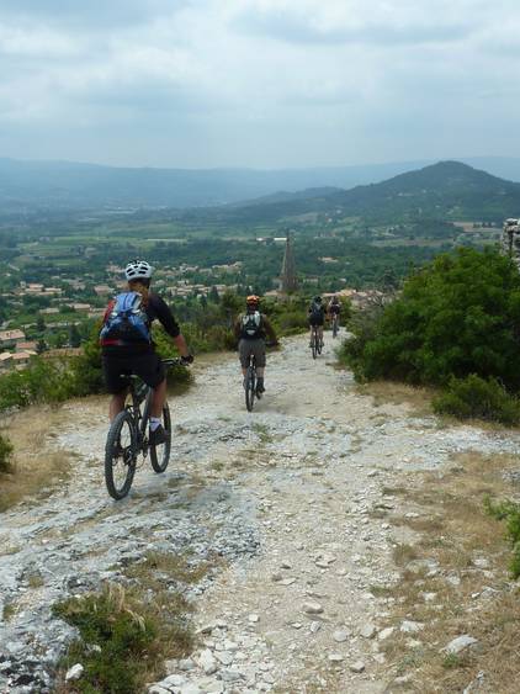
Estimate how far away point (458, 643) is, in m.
3.636
